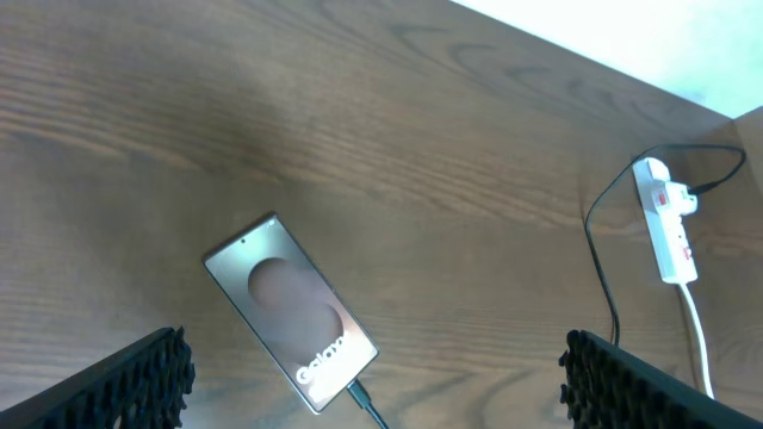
In distance from the camera, the white adapter at (669, 203) compared with the phone at (311, 334) is farther.
Which way the white adapter at (669, 203) moves to reach the phone at (311, 334), left or right in the image: left.
The white adapter at (669, 203) is the target; the vertical direction the phone at (311, 334) needs to travel in the image is up.
